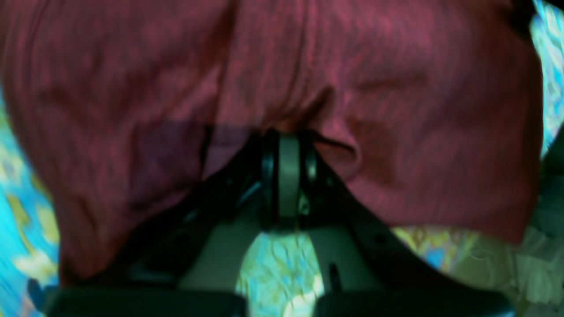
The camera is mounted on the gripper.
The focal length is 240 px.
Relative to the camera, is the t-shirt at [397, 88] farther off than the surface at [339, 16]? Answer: yes
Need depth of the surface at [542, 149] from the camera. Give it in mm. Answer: 197 millimeters
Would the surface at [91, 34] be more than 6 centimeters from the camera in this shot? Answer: yes
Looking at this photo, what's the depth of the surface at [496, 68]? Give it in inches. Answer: 6.5 inches
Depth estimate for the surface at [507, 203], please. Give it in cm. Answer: 18.2 centimeters
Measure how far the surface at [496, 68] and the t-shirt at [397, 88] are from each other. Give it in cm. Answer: 8.9 centimeters
